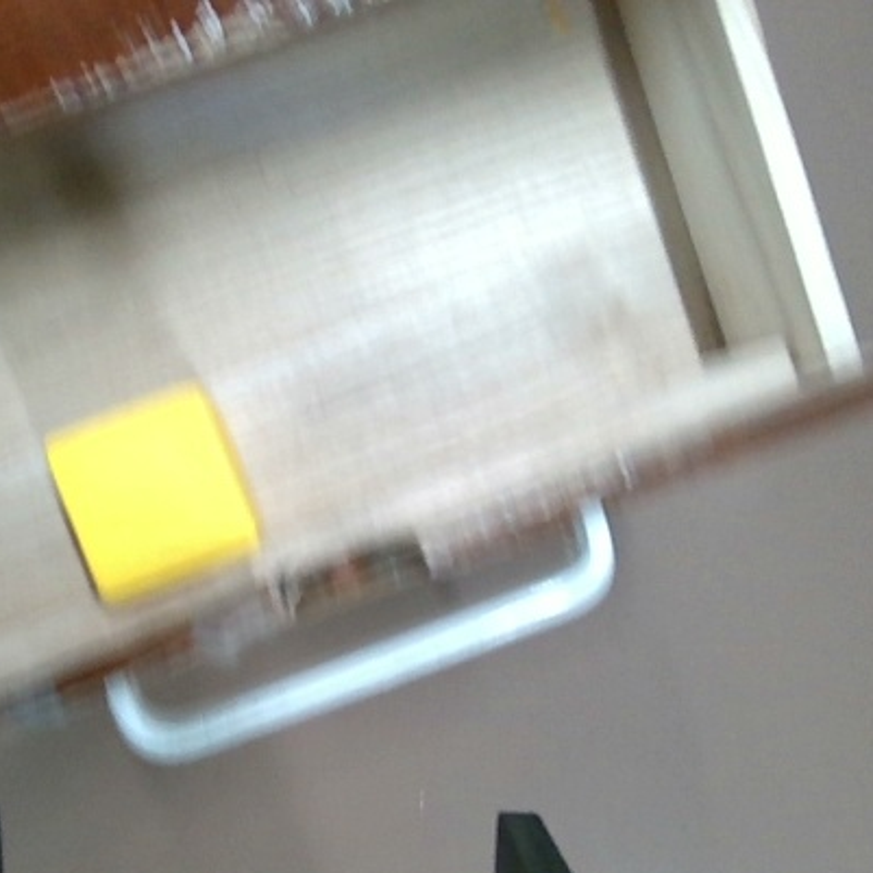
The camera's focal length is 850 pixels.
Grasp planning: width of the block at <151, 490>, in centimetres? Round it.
5

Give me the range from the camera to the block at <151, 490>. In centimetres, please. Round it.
24

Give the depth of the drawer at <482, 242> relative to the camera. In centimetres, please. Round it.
29

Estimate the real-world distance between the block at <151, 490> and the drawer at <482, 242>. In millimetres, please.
143

